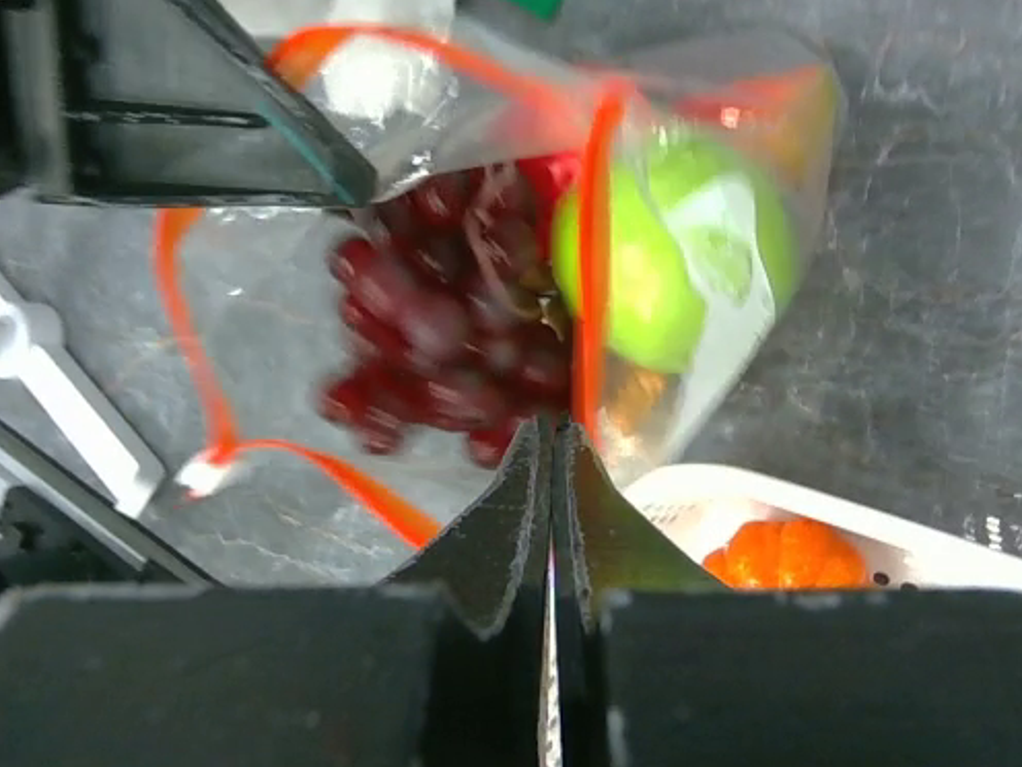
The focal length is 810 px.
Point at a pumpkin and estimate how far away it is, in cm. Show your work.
Location: (796, 551)
Edges: (711, 553), (858, 553)
Apparent size = 858 - 711 = 147 px
Actual size ≈ 6.0 cm
Depth = focal length * actual size / apparent size = 810 * 6.0 / 147 = 33.1 cm
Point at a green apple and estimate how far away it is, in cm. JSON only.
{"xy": [658, 308], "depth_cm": 26.4}
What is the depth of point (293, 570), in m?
0.496
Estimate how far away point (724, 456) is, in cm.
39.1
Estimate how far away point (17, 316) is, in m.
0.583
